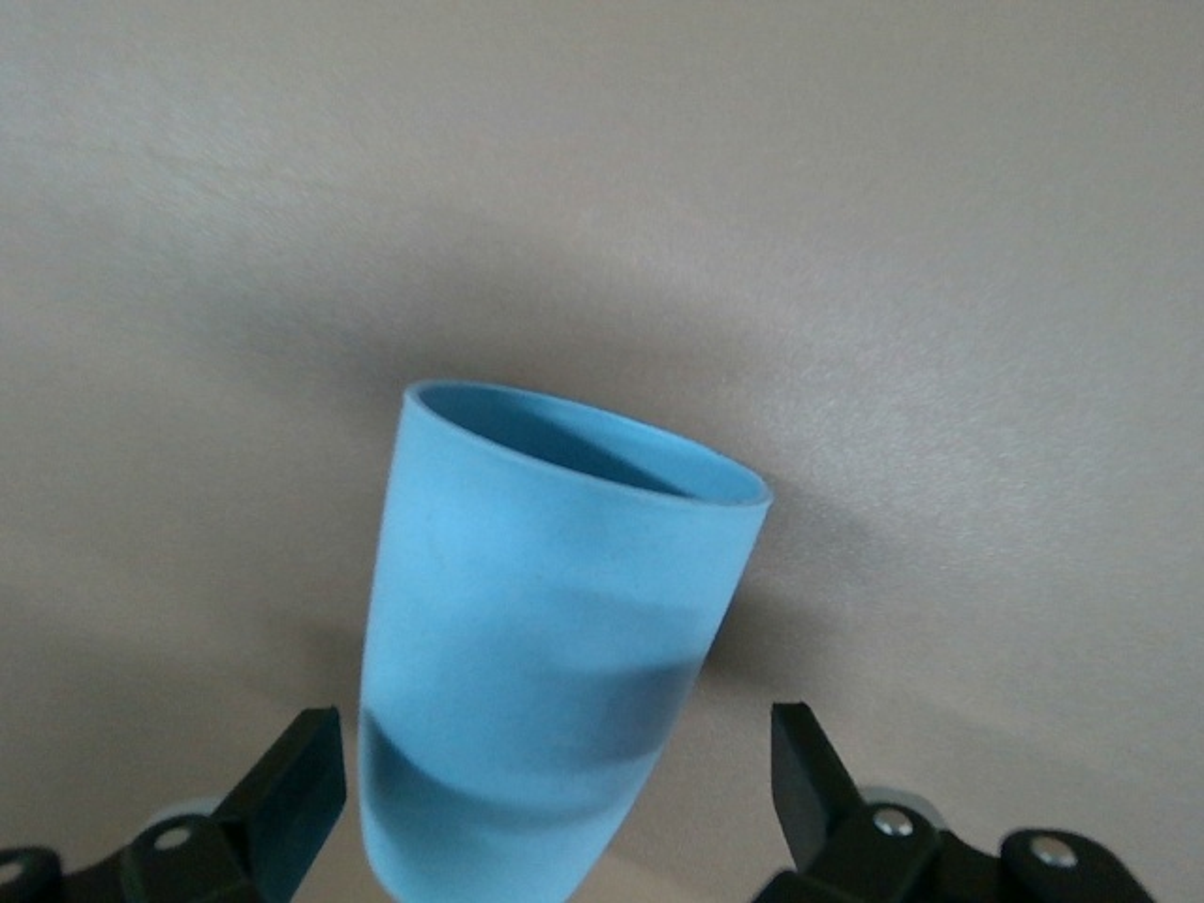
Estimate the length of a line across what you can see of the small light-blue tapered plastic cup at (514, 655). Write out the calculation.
Real span ≈ 6.6 cm
Edges: (368, 628), (688, 688)
Span in pixels = √((688 − 368)² + (688 − 628)²) = 326 px
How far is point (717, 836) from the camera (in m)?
0.199
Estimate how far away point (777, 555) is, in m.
0.192
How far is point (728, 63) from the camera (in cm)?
18.3
